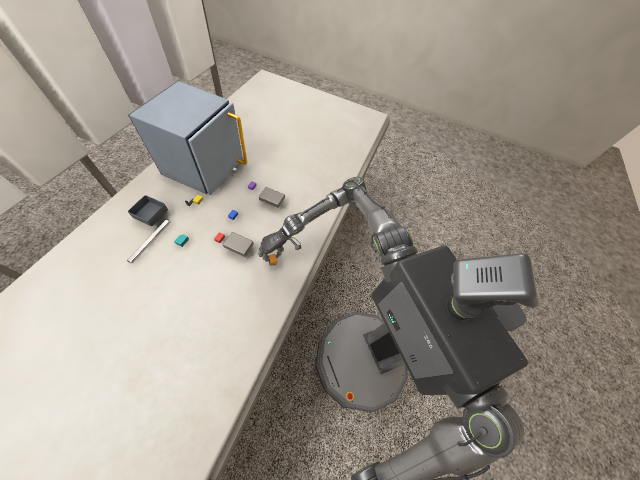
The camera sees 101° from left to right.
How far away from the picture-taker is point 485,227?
106.49 inches

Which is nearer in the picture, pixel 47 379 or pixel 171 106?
pixel 47 379

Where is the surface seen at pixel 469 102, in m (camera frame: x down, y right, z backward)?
(-1.752, 1.905, -3.346)

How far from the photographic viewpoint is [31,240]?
2092 millimetres

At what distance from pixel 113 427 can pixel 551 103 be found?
4597mm

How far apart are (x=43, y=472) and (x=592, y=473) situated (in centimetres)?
294.5

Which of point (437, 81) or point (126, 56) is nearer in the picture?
point (126, 56)

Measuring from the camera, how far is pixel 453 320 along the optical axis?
674 mm

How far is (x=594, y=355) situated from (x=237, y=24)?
5.50 m

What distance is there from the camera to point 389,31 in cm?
310.7

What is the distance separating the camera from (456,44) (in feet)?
9.70

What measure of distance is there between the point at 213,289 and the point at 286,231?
46.4 cm

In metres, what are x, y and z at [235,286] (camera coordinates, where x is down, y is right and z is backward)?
(0.229, -0.416, -1.293)

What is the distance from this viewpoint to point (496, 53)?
9.451 feet

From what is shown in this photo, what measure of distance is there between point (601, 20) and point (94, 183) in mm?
4914

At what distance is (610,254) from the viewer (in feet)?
8.89

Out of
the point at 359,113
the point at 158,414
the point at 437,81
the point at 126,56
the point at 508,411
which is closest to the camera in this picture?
the point at 508,411

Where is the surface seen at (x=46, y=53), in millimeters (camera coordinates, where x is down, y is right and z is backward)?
(-886, -1299, -1247)

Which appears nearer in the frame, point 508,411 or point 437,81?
point 508,411

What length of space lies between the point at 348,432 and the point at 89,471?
1.33 meters

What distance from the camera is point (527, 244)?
2653 mm

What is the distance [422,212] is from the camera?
8.896 ft

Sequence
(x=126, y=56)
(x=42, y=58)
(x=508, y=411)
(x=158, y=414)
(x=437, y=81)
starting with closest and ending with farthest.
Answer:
1. (x=508, y=411)
2. (x=158, y=414)
3. (x=42, y=58)
4. (x=126, y=56)
5. (x=437, y=81)
